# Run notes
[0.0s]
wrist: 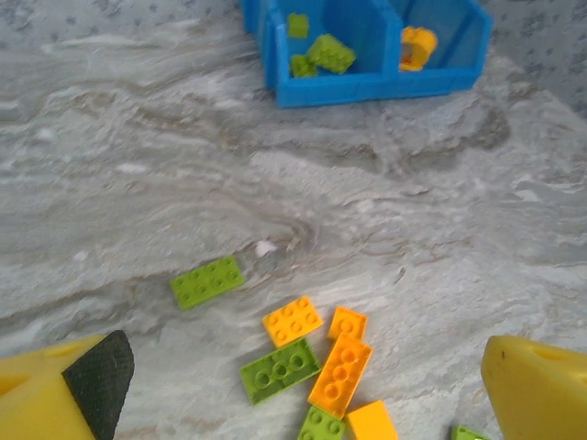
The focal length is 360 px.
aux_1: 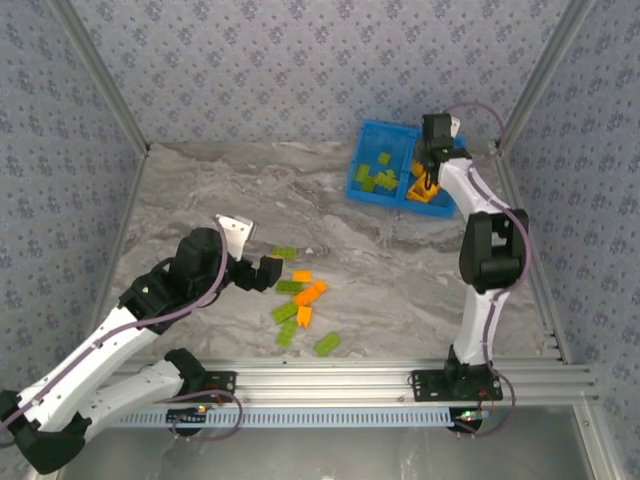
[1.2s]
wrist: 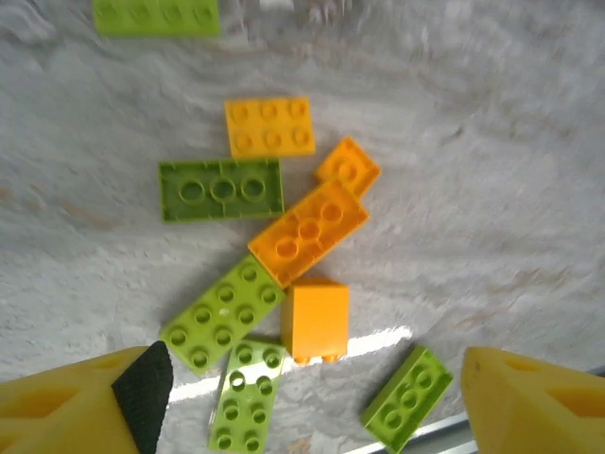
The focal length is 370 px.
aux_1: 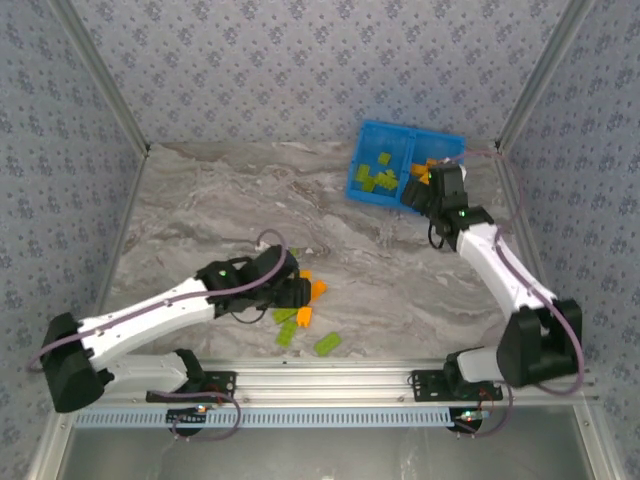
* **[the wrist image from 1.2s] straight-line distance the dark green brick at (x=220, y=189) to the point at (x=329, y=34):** 124 mm
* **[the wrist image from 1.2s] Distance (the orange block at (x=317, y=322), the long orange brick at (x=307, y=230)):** 51 mm
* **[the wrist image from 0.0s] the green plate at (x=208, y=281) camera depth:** 343 mm
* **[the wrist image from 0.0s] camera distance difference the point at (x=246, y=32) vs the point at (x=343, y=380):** 269 mm
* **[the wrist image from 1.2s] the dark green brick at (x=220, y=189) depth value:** 198 mm
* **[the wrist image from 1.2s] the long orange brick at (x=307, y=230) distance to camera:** 210 mm
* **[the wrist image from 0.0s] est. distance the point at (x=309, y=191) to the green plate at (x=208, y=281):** 161 mm
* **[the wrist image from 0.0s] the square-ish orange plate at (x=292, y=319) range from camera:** 327 mm
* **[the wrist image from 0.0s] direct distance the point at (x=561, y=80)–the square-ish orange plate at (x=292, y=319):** 695 mm
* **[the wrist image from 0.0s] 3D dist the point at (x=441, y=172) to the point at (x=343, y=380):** 305 mm
